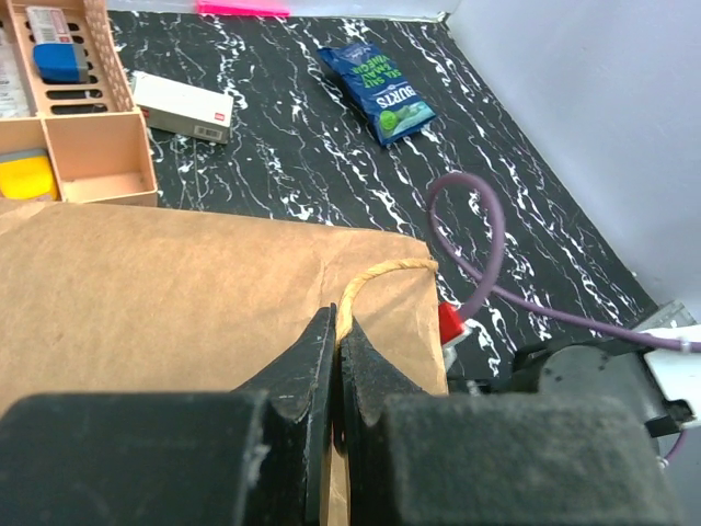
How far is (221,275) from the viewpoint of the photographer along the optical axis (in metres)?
0.191

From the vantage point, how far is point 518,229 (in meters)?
0.681

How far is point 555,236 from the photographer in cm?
70.8

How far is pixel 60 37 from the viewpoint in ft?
1.671

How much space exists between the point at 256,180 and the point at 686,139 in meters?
0.659

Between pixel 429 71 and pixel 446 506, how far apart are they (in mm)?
884

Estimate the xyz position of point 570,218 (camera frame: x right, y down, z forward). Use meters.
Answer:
(0.398, -0.083, 0.746)

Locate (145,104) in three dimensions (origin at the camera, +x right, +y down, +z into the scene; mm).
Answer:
(-227, -185, 489)

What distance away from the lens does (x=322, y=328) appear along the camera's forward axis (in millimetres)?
123

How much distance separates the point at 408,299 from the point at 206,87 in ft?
1.727

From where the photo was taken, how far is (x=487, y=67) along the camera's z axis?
911 mm

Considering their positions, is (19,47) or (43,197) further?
(19,47)

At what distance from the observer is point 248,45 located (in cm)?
65.7

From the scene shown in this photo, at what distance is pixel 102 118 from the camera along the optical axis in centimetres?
39.8

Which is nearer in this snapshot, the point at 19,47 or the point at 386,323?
the point at 386,323

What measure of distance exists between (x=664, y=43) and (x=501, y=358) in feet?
1.812

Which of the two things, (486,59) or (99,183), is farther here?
(486,59)

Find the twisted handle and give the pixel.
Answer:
[382,269]
